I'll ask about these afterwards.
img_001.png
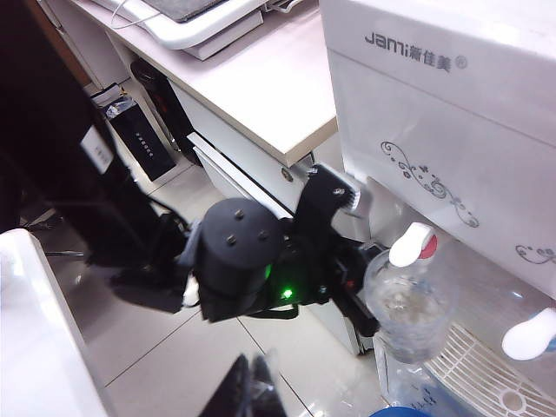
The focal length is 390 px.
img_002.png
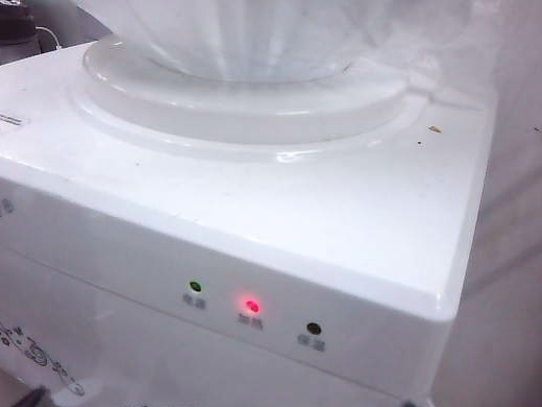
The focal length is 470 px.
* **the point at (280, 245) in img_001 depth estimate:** 288 millimeters
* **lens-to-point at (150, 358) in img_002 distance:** 210 millimeters
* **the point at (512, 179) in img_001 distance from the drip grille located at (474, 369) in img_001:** 311 millimeters
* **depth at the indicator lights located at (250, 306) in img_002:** 172 millimeters
